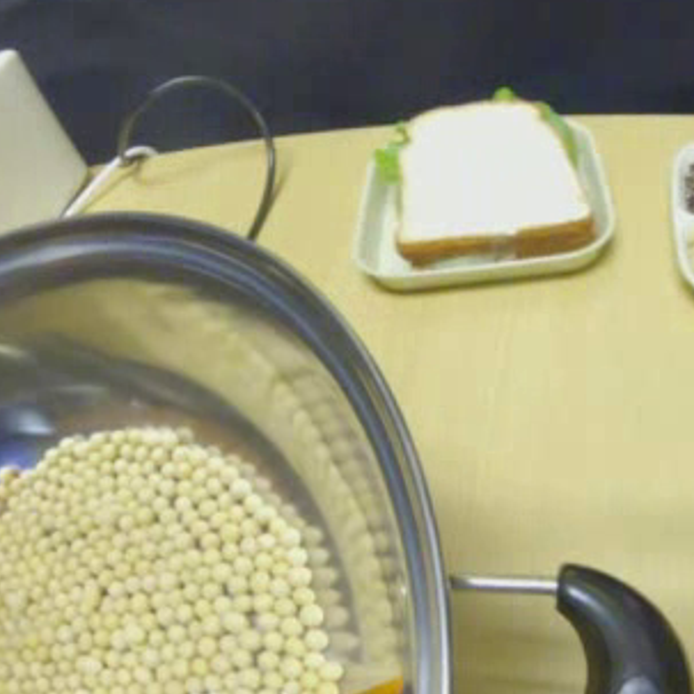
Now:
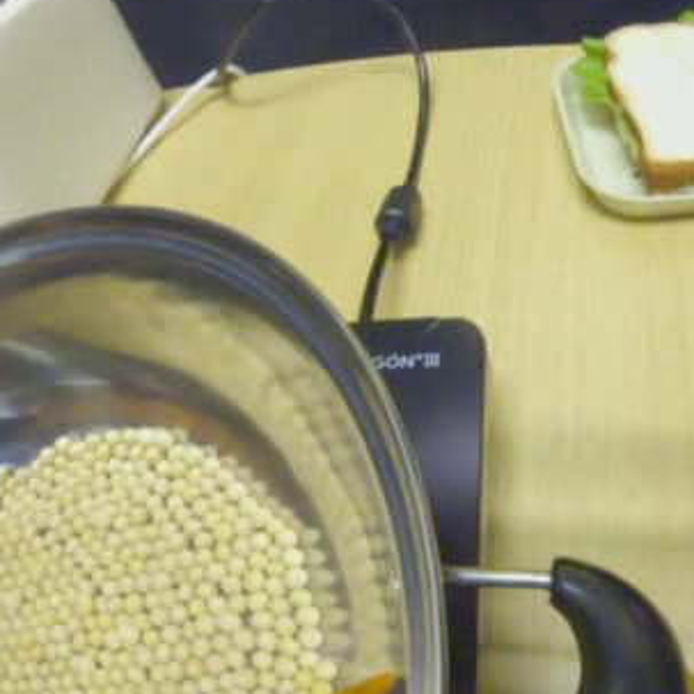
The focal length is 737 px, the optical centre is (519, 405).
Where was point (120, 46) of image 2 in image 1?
[48, 131]
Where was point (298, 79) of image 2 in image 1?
[189, 160]
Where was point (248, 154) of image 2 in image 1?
hidden
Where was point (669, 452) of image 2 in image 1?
hidden
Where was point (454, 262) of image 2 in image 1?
hidden
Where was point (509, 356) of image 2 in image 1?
hidden
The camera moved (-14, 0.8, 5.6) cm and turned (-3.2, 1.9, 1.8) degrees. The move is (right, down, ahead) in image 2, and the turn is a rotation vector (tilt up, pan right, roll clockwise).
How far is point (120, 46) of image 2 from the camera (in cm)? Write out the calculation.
Match in image 1: (48, 131)
Lens distortion: too large to triangulate
Depth ≈ 38.4 cm
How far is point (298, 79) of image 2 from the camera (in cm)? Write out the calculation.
Match in image 1: (189, 160)
Lens distortion: too large to triangulate
Depth ≈ 45.2 cm
